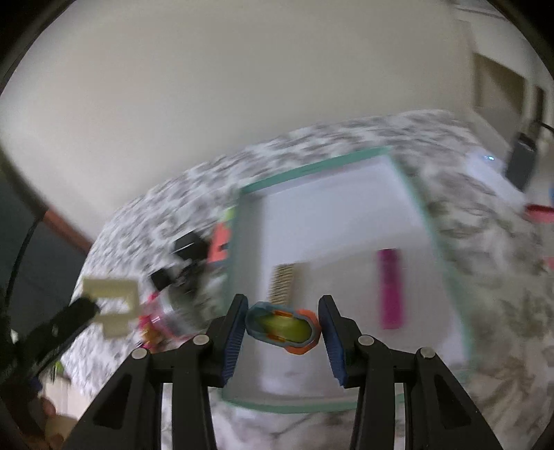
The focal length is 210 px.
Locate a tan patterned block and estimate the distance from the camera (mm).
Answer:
(282, 282), 223 mm

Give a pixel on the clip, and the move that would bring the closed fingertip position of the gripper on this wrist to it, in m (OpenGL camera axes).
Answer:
[111,305], offset (-0.400, -0.108, -0.240)

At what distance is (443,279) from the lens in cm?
16.8

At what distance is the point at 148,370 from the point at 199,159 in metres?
0.59

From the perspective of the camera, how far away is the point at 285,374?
0.18m

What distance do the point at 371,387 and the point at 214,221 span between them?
0.35m

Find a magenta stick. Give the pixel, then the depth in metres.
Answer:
(391,287), 0.181 metres

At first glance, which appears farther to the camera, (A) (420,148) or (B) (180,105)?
(B) (180,105)

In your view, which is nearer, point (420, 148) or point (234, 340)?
point (234, 340)

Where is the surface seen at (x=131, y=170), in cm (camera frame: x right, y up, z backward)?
(-53.2, 26.1, -59.0)

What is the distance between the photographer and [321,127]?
1.309 feet

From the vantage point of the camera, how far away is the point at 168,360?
0.07m

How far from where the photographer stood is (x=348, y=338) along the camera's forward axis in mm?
83

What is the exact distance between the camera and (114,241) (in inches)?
21.37

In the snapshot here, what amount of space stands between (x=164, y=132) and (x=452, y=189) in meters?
0.66

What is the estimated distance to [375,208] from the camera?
246 millimetres

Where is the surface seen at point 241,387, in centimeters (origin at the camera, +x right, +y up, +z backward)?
(-4.3, -15.4, -19.0)

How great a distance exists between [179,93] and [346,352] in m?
0.58

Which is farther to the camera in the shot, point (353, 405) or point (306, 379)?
point (306, 379)

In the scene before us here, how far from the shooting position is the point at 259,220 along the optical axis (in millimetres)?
312
